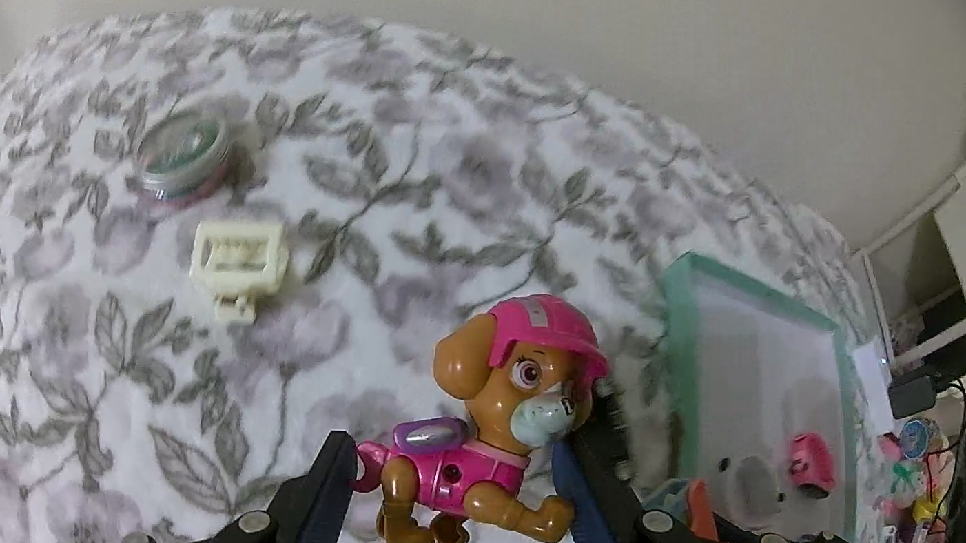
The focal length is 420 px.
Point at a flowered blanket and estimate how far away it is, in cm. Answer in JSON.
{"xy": [109, 376], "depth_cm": 17.8}
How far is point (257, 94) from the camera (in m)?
0.273
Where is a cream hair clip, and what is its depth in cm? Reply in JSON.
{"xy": [240, 262], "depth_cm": 20.0}
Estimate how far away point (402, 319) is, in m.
0.228
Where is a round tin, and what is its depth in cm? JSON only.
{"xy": [185, 152], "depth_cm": 20.8}
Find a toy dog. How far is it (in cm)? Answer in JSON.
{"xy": [488, 431], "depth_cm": 10.0}
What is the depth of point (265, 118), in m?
0.265
